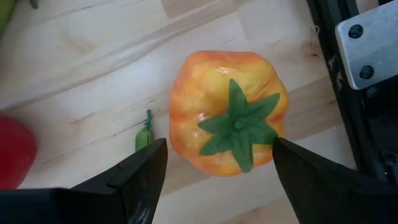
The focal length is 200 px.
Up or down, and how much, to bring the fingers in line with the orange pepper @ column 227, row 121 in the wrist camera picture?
0.6in up
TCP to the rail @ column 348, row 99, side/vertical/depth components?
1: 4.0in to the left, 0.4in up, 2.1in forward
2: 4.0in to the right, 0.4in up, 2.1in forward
2
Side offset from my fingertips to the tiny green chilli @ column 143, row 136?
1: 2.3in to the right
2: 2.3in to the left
2
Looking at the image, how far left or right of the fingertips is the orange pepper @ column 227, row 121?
0.1in to the right
